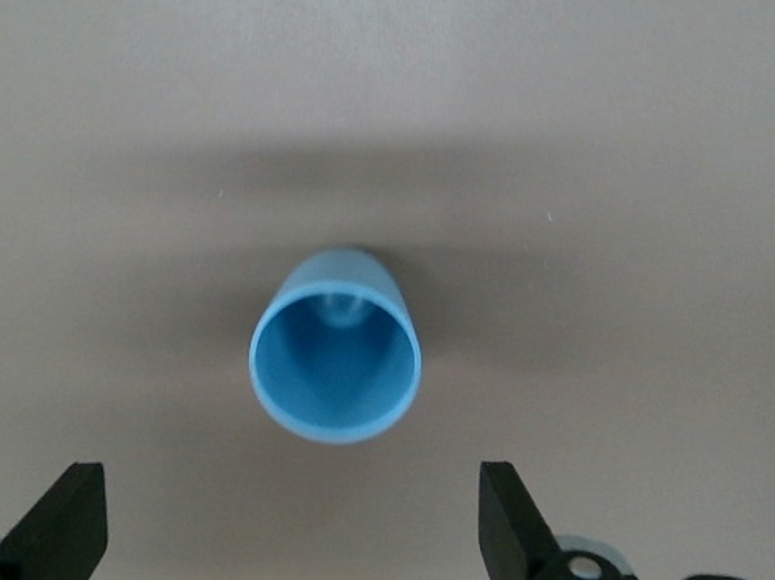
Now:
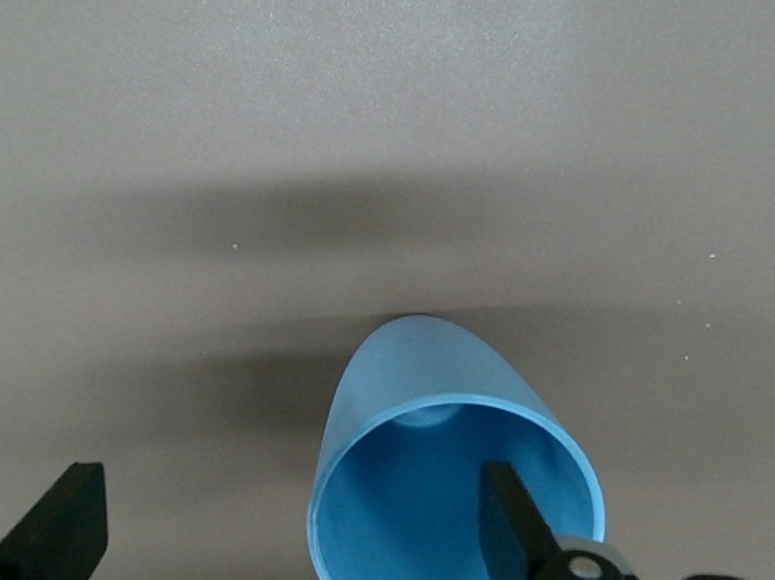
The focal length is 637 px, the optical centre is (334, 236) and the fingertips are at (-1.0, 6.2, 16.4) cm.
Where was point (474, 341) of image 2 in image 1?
[370, 263]
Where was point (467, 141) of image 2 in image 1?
[383, 124]
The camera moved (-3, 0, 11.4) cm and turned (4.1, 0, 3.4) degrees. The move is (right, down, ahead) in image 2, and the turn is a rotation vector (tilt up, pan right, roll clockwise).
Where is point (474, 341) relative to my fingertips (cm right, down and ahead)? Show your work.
Match in image 1: (370, 263)
Lens distortion: small
Without the rotation = (370, 263) rotated by (-4.1, 0, -3.4) degrees = (373, 307)
Disparity in x = 373 - 474 = -101 px
Pixels from centre = 373 - 334 = 39 px
Depth = (focal length × move right - pixels from centre × move ahead) / disparity = (637 × (-3) - 39 × 11.4) / (-101) = (-1911 - 444.6) / (-101) = -2355.6 / (-101) = 23.3 cm
Right of the camera = (x - centre x) × depth / focal length = (474 - 334) × 23.3 / 637 = 5.1 cm
Down from the camera = (y - centre y) × depth / focal length = (341 - 236) × 23.3 / 637 = 3.8 cm
From the fingertips = (right, down, depth) - fingertips = (5.1, 3.8, 23.3) - (-1.0, 6.2, 16.4) = (6.1, -2.4, 6.9) cm
Would the fingertips close on that exact spot? no
